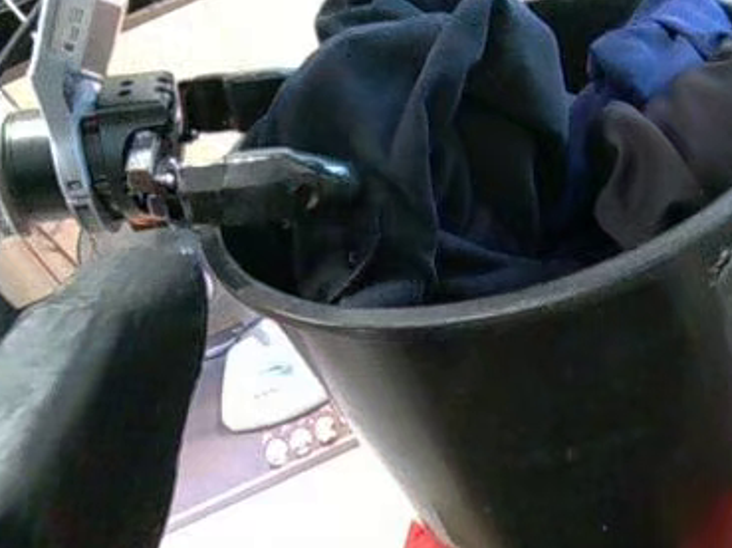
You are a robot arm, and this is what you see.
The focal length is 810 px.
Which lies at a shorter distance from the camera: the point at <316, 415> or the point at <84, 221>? the point at <84, 221>
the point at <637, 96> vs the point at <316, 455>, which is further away the point at <316, 455>
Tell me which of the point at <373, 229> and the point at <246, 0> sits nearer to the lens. the point at <373, 229>
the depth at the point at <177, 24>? 121.1cm
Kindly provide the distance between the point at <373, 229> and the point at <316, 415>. 95.2cm
